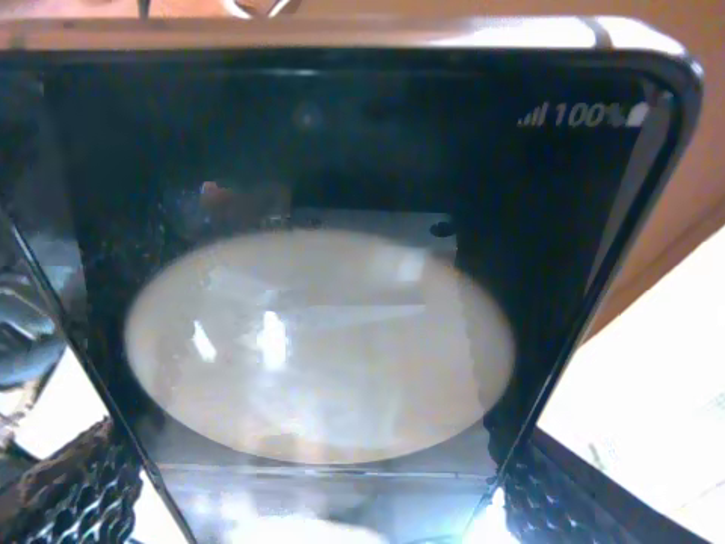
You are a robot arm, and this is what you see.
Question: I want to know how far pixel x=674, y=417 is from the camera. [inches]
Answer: about 77.8 in

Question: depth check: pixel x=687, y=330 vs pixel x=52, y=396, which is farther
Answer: pixel x=687, y=330

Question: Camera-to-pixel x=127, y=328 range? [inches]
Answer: about 2.6 in

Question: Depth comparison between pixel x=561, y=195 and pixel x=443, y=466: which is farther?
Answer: pixel x=443, y=466

